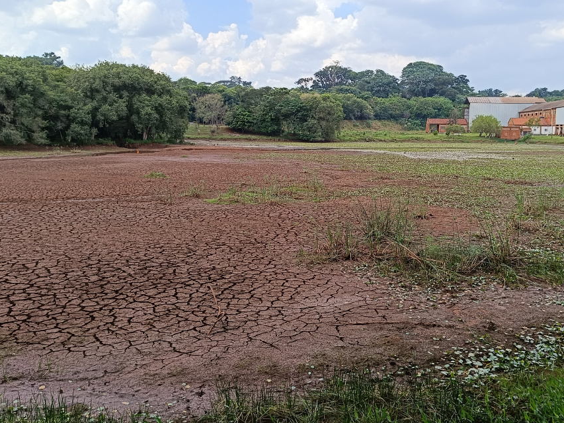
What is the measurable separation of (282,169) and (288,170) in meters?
0.75

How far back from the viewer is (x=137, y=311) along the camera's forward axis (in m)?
5.44

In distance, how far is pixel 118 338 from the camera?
4.78 m

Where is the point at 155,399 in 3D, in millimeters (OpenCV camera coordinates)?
(-881, 1319, 3673)

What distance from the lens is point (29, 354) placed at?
453 centimetres

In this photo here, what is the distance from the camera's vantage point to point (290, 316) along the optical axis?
17.0 ft

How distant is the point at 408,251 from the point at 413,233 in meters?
1.72

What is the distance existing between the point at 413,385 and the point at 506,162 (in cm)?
2607

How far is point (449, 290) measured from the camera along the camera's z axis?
5742 millimetres

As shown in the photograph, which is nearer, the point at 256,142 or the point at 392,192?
the point at 392,192

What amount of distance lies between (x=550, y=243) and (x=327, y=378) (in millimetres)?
5600

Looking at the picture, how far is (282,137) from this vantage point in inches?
2372

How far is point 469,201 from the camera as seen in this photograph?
39.8 feet

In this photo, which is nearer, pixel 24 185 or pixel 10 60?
pixel 24 185

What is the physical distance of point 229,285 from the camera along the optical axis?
621cm

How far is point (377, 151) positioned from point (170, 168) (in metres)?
20.2

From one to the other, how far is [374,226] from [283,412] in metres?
4.73

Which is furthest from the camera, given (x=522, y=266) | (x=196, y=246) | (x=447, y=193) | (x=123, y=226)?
(x=447, y=193)

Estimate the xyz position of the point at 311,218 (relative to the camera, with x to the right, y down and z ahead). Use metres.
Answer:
(0.60, 0.14, 10.34)

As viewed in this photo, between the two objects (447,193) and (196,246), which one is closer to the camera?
(196,246)

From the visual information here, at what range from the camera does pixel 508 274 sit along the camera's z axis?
6011 millimetres

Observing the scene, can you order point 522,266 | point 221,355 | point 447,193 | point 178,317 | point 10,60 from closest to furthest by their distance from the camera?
point 221,355 < point 178,317 < point 522,266 < point 447,193 < point 10,60

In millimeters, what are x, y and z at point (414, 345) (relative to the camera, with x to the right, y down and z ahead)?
(1161, 1170, 4340)
